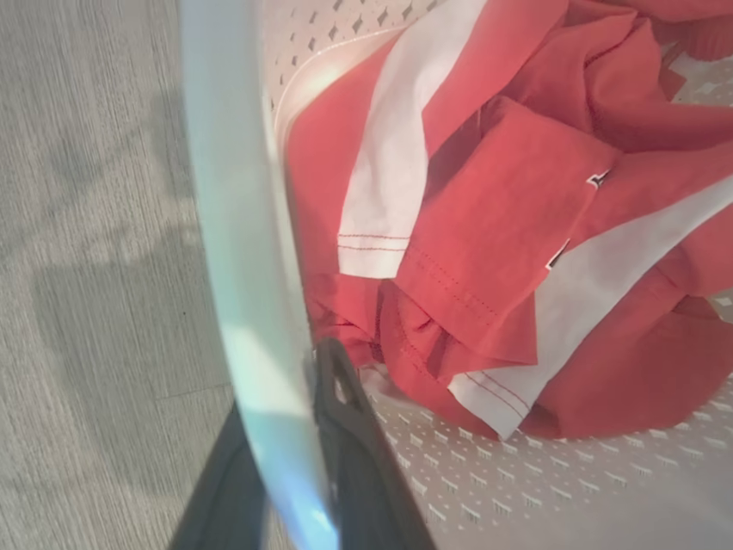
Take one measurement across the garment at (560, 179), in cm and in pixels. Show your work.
Real size ≈ 19.2 cm
Opposite edges: (408, 395), (658, 43)
Size in pixels = √((658 - 408)² + (395 - 43)²) = 432 px
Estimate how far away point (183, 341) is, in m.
0.24
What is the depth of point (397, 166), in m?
0.17
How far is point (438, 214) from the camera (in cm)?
17.7
